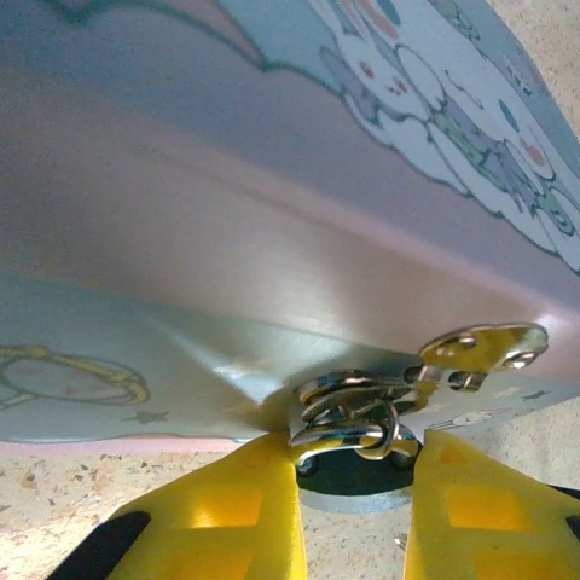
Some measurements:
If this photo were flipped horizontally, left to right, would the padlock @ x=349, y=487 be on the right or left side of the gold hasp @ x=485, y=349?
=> right
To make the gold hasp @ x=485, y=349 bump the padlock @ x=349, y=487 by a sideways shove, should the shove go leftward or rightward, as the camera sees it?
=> leftward
